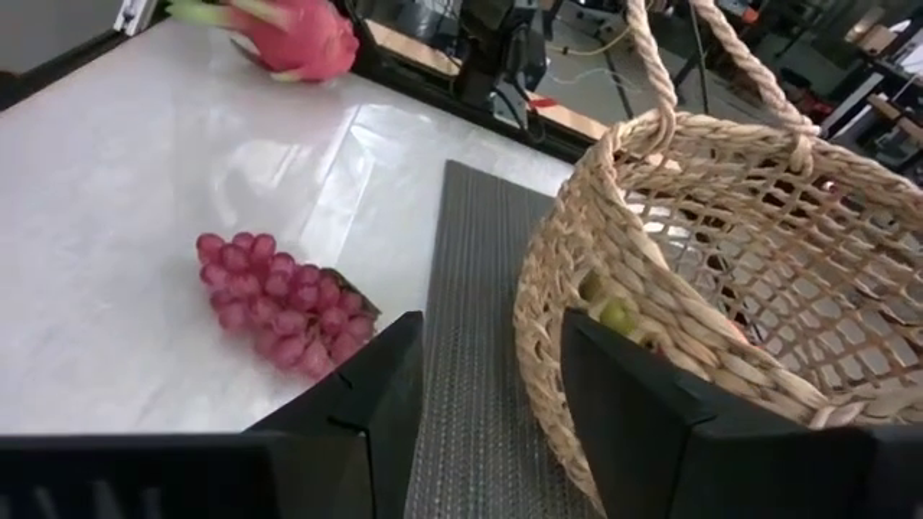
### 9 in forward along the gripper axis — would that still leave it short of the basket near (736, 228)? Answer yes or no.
Yes

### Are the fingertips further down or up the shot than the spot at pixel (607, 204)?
Down

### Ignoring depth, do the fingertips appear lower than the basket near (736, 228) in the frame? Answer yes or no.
Yes

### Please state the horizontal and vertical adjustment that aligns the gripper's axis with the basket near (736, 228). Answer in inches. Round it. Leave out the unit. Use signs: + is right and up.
10, -3

